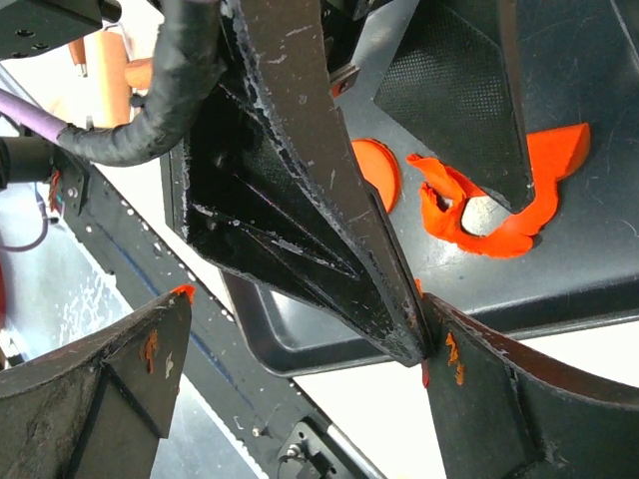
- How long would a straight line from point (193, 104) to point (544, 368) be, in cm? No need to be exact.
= 8
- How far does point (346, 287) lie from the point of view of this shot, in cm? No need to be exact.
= 12
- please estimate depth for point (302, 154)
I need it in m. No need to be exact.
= 0.08
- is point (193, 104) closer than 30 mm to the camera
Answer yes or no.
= no
